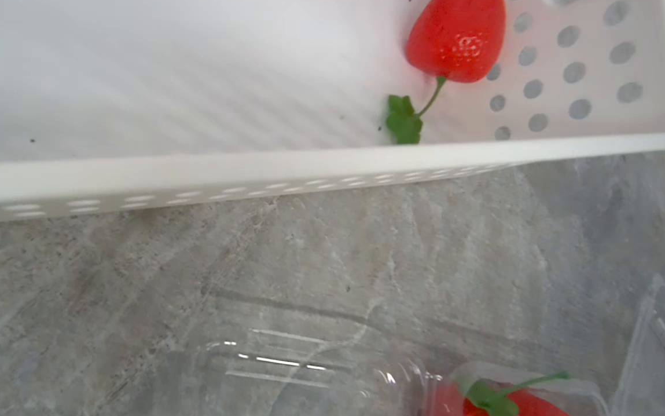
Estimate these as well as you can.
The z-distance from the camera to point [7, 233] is 0.108 m.
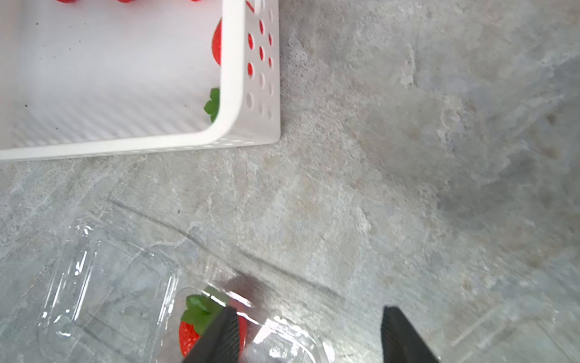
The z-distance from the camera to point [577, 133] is 0.149 m.
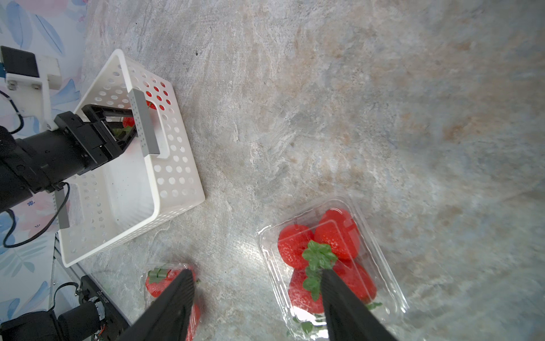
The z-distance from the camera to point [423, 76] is 0.164 m.
